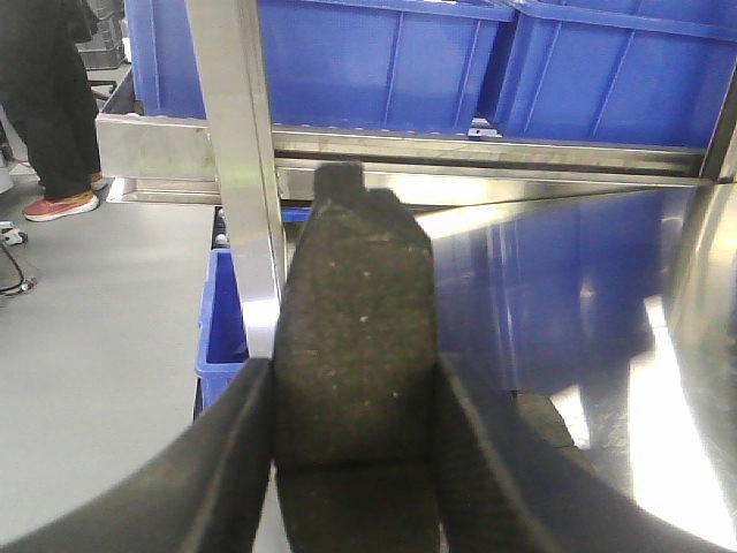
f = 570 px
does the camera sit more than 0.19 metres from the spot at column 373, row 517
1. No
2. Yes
1

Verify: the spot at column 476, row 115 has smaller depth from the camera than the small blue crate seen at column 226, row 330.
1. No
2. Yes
2

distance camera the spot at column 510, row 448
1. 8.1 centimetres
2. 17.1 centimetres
1

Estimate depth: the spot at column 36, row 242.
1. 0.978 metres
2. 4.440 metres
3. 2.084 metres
3

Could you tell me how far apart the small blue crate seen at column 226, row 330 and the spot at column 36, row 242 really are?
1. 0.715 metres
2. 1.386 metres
2

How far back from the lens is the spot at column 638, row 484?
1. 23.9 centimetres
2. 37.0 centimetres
2

